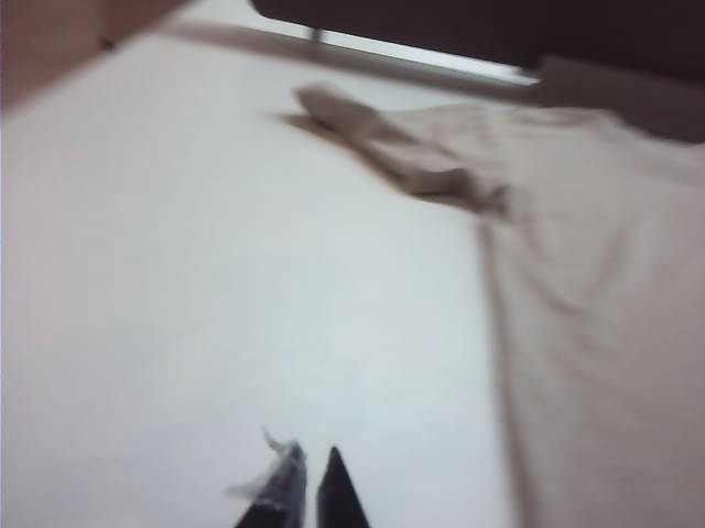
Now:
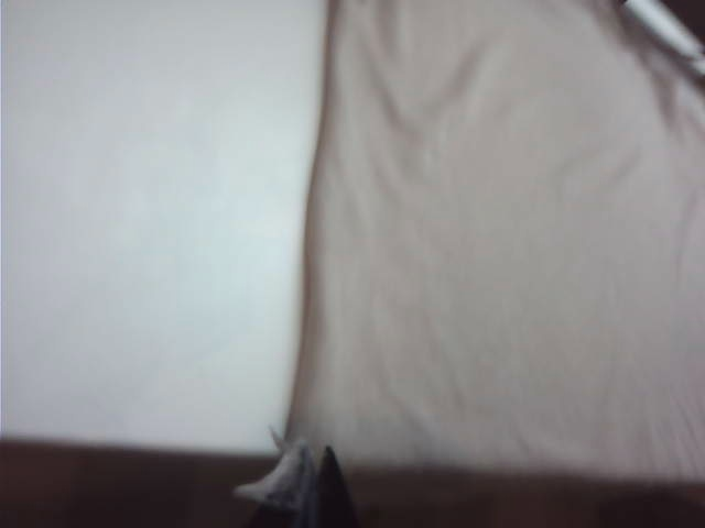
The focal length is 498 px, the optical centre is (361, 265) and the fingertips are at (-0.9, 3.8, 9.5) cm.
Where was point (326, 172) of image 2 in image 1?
[512, 365]
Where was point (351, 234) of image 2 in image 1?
[546, 412]
